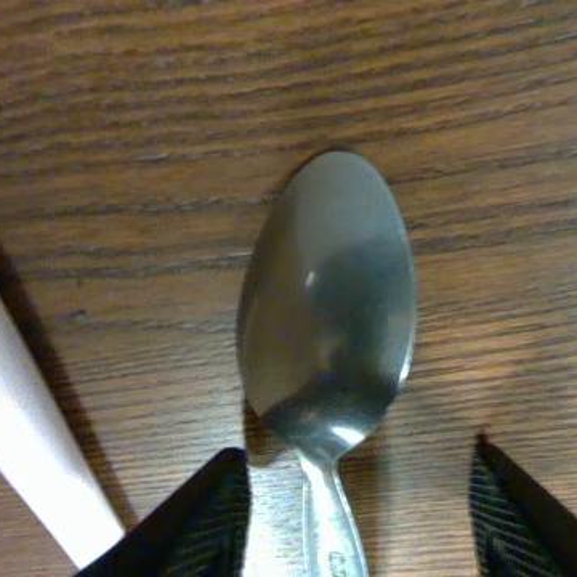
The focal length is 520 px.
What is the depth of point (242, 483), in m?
0.09
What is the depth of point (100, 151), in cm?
8.5
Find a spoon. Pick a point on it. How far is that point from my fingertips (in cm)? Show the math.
Where the fingertips would meet: pixel (359, 473), depth ~ 9.5 cm
Spoon: pixel (327, 298), depth ~ 7.9 cm
Forward = object depth - fingertip depth = 7.9 - 9.5 = -1.6 cm
Right of the fingertips ~ -0.5 cm
Down from the fingertips ~ -3.2 cm
Total distance = sqrt(forward**2 + right**2 + down**2) = sqrt((-1.6)**2 + (-0.5)**2 + (-3.2)**2) = 3.6 cm
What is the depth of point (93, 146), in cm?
8.4
